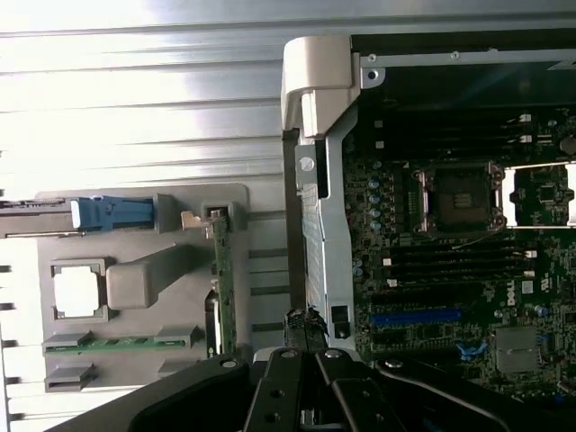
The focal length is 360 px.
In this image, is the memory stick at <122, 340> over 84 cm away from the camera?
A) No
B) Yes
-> A
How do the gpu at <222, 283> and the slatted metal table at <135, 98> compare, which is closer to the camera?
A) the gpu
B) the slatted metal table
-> A
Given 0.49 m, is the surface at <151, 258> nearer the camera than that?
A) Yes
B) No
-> A
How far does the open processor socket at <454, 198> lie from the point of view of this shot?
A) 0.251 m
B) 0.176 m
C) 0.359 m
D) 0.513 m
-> C
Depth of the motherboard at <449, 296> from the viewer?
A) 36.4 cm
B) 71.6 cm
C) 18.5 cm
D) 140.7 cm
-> A
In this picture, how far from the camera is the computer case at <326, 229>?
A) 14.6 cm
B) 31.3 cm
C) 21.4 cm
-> C
